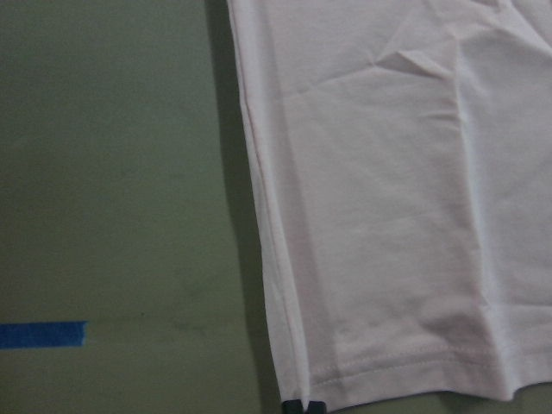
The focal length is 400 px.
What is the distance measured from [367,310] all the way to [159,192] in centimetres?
11.1

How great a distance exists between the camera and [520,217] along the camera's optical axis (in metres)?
0.21

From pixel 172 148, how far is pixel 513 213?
0.17 metres

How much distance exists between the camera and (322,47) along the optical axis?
7.71 inches

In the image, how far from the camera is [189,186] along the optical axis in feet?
0.60

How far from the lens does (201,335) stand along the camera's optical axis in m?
0.18

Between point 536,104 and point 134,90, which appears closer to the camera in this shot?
point 134,90

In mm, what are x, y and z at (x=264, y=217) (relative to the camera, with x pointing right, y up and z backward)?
(-6, -4, -186)

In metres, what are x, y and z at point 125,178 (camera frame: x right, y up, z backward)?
(-0.069, 0.014, -0.182)

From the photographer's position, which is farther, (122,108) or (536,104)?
(536,104)

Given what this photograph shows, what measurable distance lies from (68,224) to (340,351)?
0.14m

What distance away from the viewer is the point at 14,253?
17.5cm

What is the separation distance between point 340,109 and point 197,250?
0.10 metres

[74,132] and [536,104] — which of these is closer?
[74,132]

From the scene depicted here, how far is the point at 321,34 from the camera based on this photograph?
196 millimetres

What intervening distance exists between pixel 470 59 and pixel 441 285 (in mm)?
116

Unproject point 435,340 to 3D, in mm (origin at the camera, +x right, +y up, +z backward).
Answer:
(76, -63, -192)

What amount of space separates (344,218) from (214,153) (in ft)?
0.23

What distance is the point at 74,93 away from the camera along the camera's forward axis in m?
0.18

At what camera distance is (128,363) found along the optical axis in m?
0.18

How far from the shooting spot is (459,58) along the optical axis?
0.667 feet
